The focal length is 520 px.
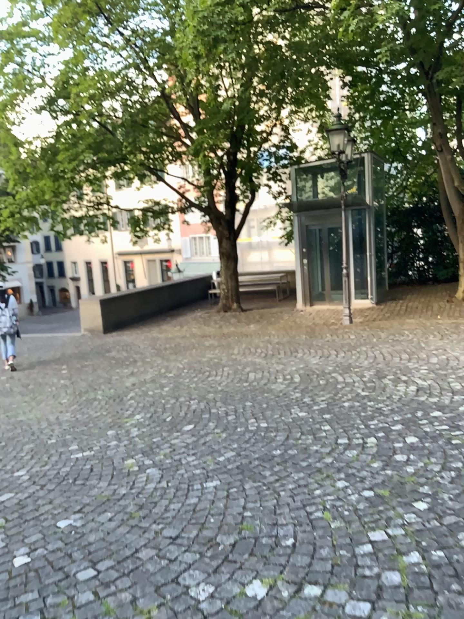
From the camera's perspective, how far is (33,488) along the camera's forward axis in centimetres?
348

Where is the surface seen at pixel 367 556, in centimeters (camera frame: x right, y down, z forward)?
(58, 108, 221)

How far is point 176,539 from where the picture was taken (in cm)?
256

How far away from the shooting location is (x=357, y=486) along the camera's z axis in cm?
287

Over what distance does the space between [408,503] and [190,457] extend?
1598 millimetres

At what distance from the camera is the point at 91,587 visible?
2.24 metres

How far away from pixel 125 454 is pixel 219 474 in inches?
37.4

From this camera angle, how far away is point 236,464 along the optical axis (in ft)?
11.3

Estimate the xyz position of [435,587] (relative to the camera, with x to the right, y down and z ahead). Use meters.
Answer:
(0.78, 1.09, 1.98)

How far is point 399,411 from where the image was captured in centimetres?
406

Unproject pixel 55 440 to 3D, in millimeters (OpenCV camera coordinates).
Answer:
(-1522, 1191, 4492)

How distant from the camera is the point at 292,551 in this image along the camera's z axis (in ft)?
7.60

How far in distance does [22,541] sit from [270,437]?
5.94ft

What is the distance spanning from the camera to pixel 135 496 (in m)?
3.16

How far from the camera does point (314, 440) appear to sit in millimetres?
3674
